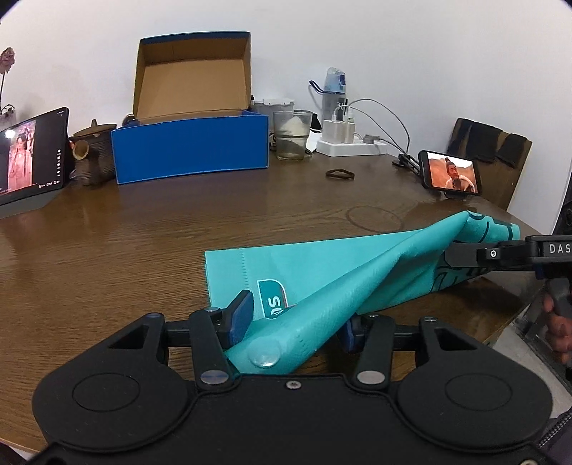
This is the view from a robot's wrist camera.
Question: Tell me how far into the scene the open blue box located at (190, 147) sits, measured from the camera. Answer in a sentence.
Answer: The open blue box located at (190, 147) appears at a camera distance of 421 millimetres.

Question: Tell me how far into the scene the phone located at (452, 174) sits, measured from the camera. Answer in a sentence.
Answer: The phone located at (452, 174) appears at a camera distance of 419 millimetres.

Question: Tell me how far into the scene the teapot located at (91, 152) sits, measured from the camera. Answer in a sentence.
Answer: The teapot located at (91, 152) appears at a camera distance of 356 millimetres.

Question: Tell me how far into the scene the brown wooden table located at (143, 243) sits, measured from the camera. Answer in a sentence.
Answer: The brown wooden table located at (143, 243) appears at a camera distance of 247 millimetres.

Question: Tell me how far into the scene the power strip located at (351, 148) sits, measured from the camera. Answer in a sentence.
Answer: The power strip located at (351, 148) appears at a camera distance of 636 millimetres.

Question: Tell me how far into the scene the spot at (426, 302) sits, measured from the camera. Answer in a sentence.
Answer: The spot at (426, 302) appears at a camera distance of 197 millimetres.

